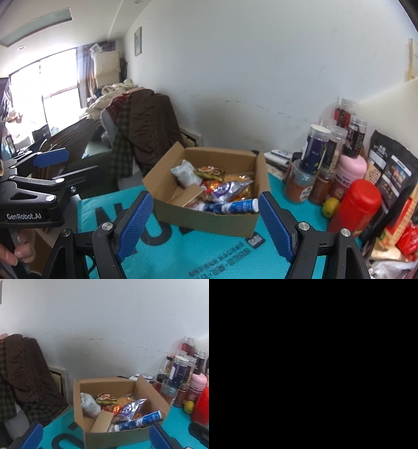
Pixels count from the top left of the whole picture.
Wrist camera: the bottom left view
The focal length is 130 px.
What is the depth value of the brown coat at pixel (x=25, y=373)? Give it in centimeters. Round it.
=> 71
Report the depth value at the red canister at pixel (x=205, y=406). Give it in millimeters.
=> 365
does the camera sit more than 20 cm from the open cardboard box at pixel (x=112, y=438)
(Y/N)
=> Y
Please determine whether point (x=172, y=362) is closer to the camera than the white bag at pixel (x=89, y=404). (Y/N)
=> N
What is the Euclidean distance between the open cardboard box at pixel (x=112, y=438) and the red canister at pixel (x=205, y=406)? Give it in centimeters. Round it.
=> 38
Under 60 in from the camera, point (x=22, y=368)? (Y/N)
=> Y
